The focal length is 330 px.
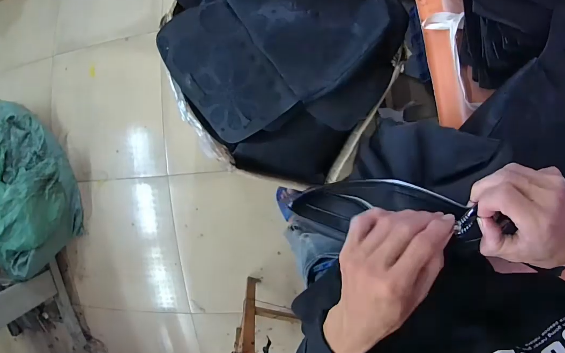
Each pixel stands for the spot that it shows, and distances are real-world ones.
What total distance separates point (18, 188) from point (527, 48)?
1.474 meters

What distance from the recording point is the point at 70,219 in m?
1.214

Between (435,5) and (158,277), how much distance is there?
133.6cm

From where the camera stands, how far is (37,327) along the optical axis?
113.7cm

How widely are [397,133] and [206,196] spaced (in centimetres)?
94.3

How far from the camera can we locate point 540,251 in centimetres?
19.0

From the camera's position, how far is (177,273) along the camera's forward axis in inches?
50.37

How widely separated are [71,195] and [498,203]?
4.826 ft

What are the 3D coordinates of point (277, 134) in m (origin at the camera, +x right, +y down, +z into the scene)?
(-0.009, -0.086, 0.677)

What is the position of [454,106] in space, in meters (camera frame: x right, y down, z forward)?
(0.295, -0.115, 0.503)

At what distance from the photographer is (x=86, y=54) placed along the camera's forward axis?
3.971 feet

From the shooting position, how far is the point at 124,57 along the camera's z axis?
1.216m

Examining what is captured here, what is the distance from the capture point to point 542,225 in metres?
0.177

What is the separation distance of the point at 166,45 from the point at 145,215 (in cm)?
84.1

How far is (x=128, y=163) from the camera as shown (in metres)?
1.256

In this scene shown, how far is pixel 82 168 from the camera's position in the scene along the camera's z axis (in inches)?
49.17

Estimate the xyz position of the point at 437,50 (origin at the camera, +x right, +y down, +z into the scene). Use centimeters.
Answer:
(27.4, -21.9, 50.7)

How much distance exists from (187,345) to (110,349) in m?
0.426
